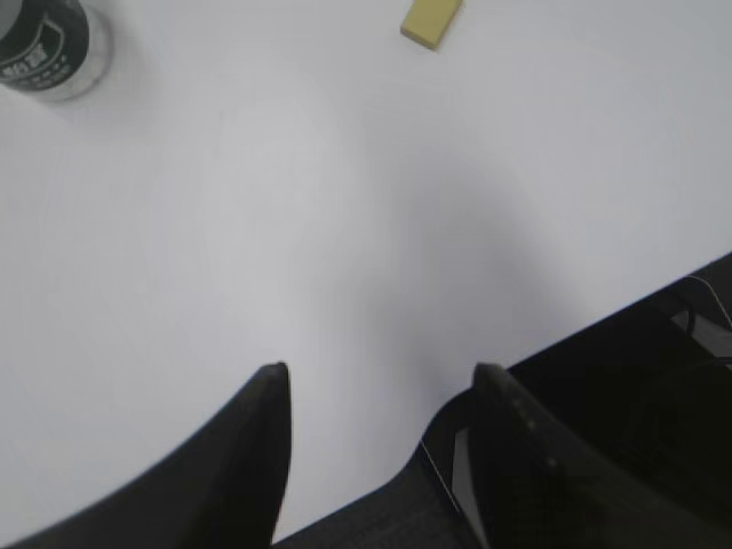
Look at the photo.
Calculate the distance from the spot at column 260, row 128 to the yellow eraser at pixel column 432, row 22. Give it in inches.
4.2 inches

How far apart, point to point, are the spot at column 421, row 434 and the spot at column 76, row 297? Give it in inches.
7.9 inches

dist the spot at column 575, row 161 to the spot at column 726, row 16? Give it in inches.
4.3 inches

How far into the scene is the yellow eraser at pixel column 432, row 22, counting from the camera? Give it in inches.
11.6 inches

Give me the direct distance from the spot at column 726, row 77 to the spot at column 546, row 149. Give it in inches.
4.0 inches

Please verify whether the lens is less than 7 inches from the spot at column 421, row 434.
no

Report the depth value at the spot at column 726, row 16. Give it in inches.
11.8 inches

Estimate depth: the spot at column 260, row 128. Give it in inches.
12.0 inches

